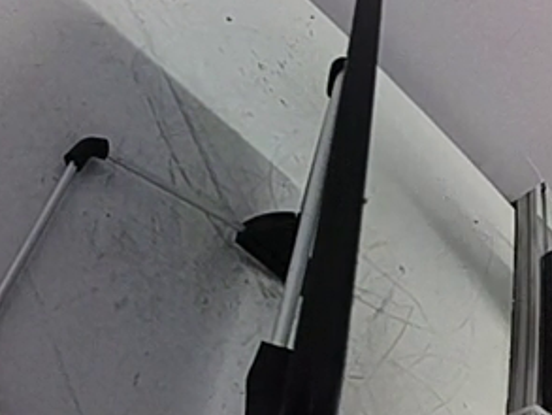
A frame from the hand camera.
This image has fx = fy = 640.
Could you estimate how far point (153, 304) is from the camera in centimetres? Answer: Somewhere near 30.2 cm.
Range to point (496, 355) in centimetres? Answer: I'd say 47.7 cm.
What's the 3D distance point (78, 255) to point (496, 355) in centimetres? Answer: Somewhere around 33.9 cm.
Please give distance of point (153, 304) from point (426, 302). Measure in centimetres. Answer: About 22.6 cm.
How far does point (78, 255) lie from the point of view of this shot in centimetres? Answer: Approximately 28.8 cm.
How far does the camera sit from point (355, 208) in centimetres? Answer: I'd estimate 8.5 cm.
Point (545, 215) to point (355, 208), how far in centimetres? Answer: I'd say 62.7 cm.
